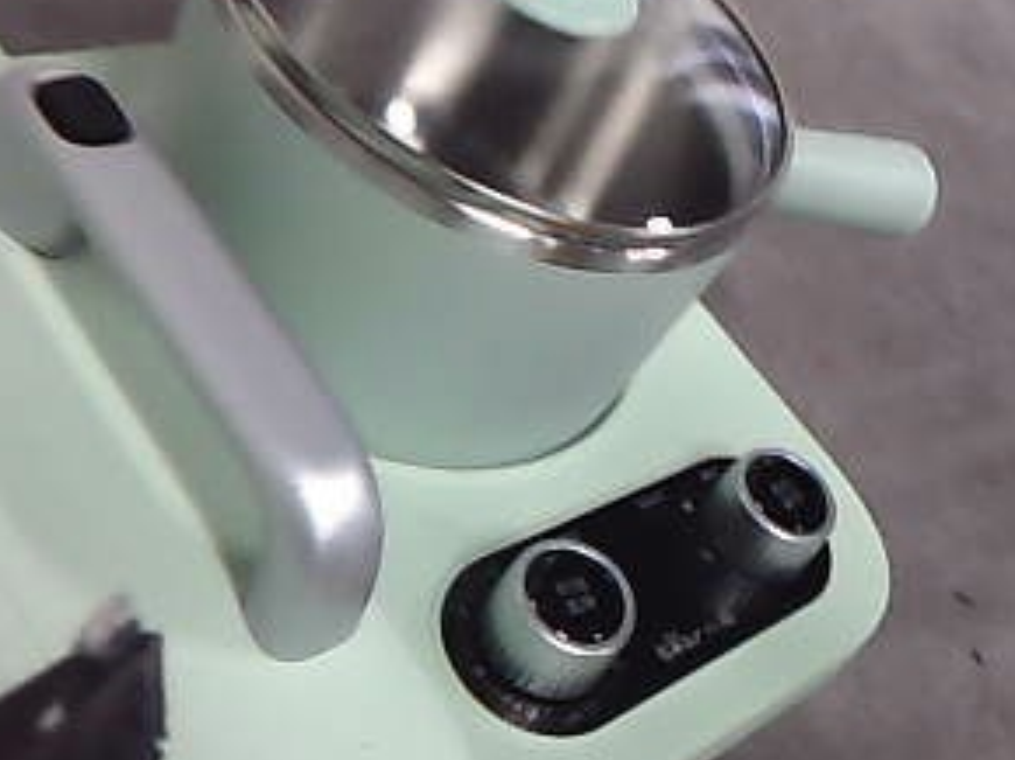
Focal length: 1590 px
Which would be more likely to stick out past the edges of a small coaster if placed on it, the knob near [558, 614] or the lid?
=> the lid
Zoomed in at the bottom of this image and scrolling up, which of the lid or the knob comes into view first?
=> the knob
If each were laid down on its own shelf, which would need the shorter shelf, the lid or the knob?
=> the knob
